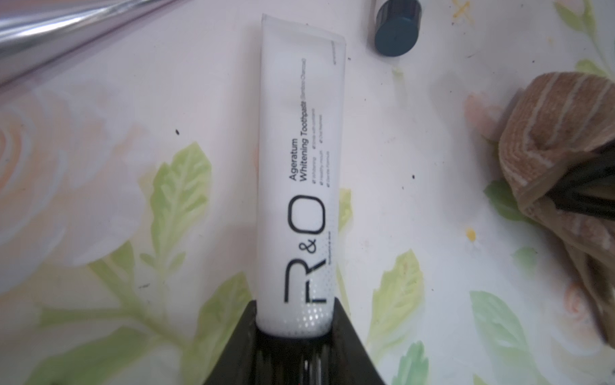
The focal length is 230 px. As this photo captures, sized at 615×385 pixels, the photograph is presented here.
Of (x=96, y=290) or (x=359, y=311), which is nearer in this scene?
(x=96, y=290)

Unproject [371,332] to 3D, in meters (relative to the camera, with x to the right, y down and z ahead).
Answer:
(0.034, 0.071, 0.127)

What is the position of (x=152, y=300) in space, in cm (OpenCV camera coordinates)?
(-7.1, 4.6, 10.2)

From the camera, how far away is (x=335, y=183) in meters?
0.091

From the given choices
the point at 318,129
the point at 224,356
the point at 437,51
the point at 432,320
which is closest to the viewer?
the point at 224,356

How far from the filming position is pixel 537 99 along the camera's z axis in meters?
0.155

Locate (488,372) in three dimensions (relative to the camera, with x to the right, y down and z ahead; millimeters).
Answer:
(108, 101, 144)

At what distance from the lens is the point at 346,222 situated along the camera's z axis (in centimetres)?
13.3

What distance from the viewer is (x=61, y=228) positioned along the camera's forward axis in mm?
99

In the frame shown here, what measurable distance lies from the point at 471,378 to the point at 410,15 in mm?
204

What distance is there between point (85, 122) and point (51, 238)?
53 mm

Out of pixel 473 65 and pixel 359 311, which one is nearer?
pixel 359 311

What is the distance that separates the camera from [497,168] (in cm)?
16.7

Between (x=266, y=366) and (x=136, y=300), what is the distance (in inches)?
2.76

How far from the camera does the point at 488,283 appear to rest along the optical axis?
0.502 ft

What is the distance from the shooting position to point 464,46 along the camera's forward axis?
17.4cm

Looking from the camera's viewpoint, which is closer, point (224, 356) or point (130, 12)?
point (224, 356)

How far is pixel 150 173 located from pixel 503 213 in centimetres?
22.2

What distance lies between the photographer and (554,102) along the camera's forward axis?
149 millimetres

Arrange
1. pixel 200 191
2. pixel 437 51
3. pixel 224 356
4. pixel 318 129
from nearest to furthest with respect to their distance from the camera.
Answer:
pixel 224 356
pixel 318 129
pixel 200 191
pixel 437 51

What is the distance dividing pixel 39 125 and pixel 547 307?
0.315 m

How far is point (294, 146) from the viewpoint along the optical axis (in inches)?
3.45

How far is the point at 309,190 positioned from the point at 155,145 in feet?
0.285
